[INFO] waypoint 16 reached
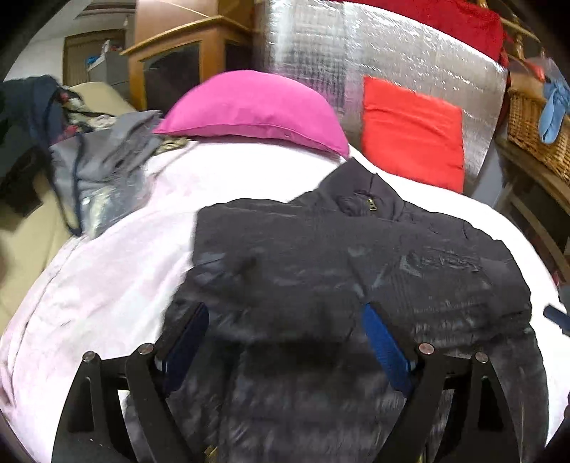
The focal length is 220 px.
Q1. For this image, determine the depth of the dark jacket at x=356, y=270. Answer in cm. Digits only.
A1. 20.0

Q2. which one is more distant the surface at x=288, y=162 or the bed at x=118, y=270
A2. surface at x=288, y=162

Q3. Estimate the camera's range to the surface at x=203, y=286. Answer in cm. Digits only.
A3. 17.9

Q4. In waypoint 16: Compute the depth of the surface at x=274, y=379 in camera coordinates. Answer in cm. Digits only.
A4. 14.7

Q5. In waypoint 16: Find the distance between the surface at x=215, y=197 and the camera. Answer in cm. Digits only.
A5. 40.5

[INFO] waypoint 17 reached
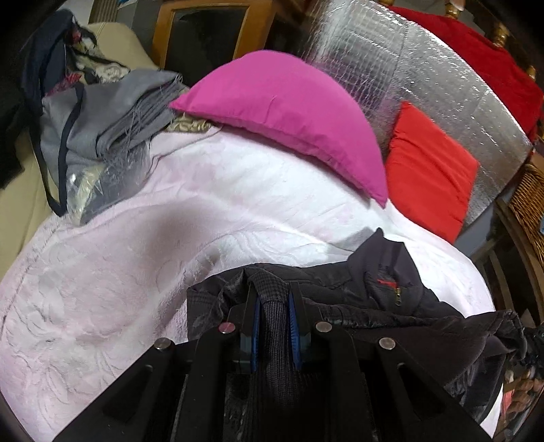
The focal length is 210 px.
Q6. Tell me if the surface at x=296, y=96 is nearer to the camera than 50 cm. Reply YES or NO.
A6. YES.

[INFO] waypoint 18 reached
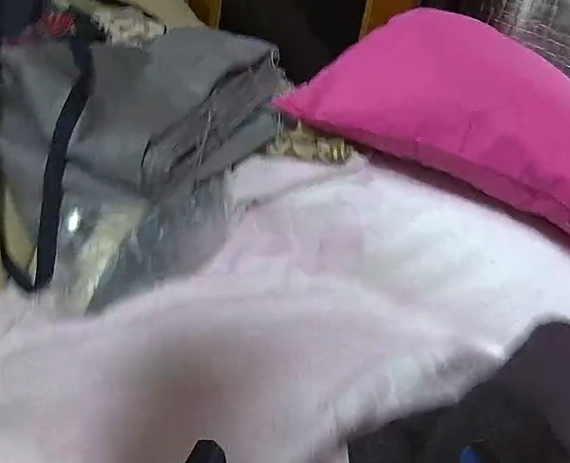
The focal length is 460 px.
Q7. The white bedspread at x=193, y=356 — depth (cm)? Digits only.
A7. 29.4

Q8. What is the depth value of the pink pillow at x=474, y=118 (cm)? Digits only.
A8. 31.4

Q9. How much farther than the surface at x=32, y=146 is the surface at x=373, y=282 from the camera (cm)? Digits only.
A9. 5.5

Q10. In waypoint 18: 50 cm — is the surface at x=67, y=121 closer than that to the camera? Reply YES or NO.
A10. YES.

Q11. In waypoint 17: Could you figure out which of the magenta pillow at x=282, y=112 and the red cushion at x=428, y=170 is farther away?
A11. red cushion

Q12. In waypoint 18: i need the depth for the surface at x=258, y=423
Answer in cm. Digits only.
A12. 24.7

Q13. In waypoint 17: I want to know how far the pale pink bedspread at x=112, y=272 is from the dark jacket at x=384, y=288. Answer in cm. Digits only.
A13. 35.2

